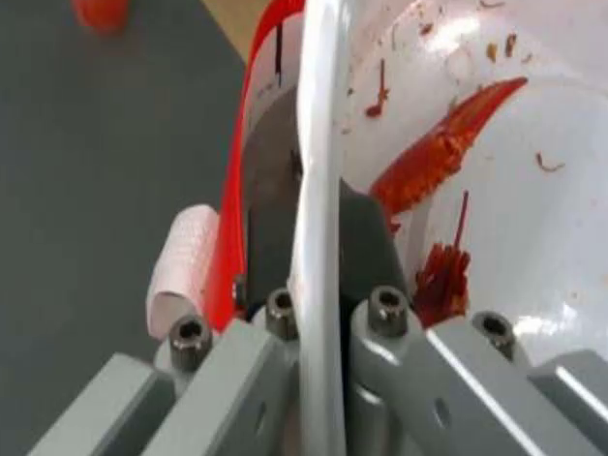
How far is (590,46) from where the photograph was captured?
174 mm

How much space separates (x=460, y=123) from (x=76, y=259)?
1.068ft

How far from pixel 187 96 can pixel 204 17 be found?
0.095m

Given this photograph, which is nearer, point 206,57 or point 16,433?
point 16,433

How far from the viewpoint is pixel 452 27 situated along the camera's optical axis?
16.7cm

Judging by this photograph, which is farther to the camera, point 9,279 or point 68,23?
point 68,23

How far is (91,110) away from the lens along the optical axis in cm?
43.8

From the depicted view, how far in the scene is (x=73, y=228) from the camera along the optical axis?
1.272 ft

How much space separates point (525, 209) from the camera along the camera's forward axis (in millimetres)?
178

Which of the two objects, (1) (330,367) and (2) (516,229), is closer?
(1) (330,367)

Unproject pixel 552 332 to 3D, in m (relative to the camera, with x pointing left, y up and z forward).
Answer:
(-0.090, -0.028, 0.182)

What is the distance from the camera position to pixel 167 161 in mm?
438

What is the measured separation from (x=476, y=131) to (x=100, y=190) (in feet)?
1.117

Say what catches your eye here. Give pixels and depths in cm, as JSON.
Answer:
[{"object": "bowl", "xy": [573, 132], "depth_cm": 17.7}]

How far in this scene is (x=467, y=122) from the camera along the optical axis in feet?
0.561

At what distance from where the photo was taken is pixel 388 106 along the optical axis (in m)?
0.166

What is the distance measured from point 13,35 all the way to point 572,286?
0.506 metres

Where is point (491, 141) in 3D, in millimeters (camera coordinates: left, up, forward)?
(-67, 24, 173)
